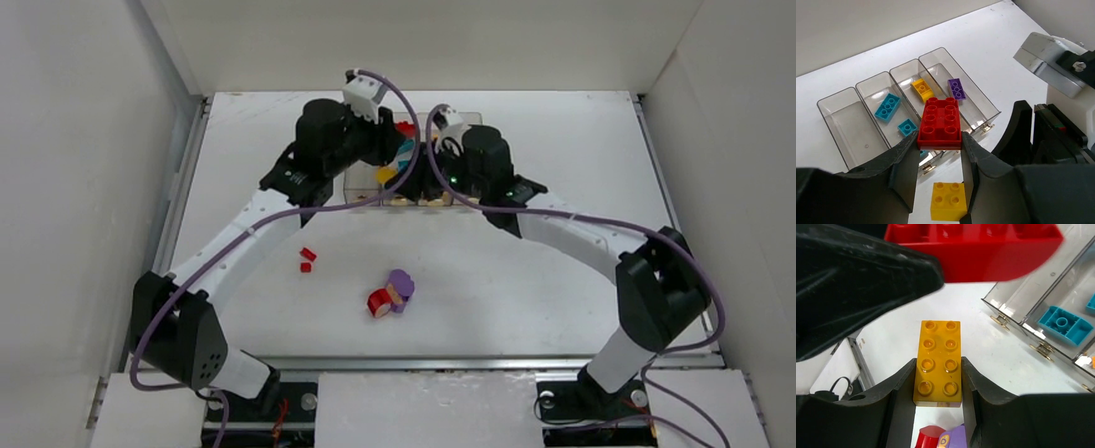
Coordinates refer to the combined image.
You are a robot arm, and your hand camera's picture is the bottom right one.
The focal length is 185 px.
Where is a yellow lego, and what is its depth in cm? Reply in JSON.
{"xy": [938, 362], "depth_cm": 13.1}
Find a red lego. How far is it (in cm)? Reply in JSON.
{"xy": [973, 247], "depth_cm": 6.6}
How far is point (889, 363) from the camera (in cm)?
49.5
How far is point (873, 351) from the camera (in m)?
0.56
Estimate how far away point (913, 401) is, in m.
0.11
